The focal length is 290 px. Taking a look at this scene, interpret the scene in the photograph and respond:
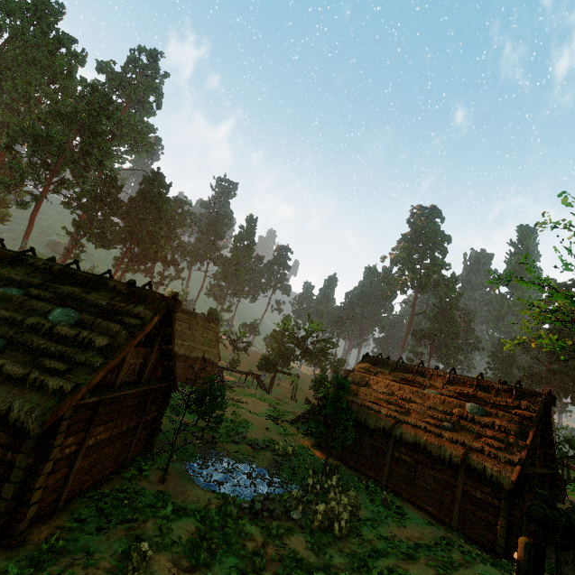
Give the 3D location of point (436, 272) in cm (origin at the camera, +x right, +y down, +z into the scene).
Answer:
(3566, -370, 6933)

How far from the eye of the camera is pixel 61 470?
9140 millimetres

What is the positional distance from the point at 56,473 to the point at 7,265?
9.29m

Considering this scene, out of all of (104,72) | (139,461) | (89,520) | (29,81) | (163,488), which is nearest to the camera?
(89,520)

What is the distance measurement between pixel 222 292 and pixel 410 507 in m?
64.4

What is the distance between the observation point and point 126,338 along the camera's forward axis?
35.1ft

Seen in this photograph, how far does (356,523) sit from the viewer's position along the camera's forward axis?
13774 millimetres

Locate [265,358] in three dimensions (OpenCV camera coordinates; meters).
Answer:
(-3.27, 10.64, 43.13)

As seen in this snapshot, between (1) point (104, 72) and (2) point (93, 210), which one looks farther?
(1) point (104, 72)

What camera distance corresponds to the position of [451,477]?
1513cm

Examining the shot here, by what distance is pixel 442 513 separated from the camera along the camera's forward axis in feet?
48.7

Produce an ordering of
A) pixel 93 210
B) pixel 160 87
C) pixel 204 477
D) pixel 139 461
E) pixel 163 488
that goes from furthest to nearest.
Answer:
pixel 160 87 > pixel 93 210 > pixel 204 477 > pixel 139 461 > pixel 163 488

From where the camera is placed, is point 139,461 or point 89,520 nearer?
point 89,520

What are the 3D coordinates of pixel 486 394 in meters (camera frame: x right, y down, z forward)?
(12.20, 6.55, 17.78)

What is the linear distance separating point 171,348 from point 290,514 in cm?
942

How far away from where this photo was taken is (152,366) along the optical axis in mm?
14035

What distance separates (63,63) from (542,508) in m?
80.5

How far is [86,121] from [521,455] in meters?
62.6

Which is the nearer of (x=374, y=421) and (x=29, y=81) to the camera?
(x=374, y=421)

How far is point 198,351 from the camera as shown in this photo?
3197 centimetres

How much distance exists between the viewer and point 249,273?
7742 cm

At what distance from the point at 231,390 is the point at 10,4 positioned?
79873 mm

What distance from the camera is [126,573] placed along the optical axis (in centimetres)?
738
